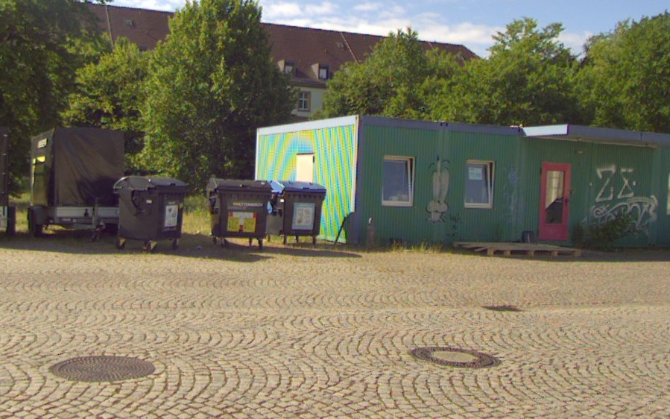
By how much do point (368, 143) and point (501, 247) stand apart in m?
3.81

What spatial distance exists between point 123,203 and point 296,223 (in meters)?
4.48

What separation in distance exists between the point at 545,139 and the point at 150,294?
13964 millimetres

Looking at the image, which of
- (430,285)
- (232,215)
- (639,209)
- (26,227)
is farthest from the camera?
(639,209)

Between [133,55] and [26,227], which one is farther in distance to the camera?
[133,55]

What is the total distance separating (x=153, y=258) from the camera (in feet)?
42.3

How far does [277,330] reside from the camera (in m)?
7.33

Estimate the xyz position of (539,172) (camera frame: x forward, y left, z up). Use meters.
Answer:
(20.47, -5.34, 0.95)

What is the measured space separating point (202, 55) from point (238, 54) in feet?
16.1

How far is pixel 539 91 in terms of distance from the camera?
43.9 metres

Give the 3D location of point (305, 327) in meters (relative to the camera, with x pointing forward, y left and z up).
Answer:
(7.73, 0.33, -1.19)

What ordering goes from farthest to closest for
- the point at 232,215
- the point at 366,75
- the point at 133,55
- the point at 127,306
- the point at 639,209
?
the point at 366,75
the point at 133,55
the point at 639,209
the point at 232,215
the point at 127,306

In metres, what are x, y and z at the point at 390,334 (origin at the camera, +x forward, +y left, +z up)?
(7.51, -0.52, -1.20)

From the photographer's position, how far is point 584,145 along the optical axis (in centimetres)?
2118

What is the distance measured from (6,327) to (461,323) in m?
4.92

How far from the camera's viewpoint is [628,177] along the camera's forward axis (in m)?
22.1

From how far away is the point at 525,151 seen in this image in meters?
20.2

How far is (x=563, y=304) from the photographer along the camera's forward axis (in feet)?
37.3

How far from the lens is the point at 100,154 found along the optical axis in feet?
51.4

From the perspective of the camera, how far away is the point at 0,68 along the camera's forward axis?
30.0 meters

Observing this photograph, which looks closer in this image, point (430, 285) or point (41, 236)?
point (430, 285)

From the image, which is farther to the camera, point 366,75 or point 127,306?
point 366,75

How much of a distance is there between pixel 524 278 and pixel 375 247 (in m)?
4.15
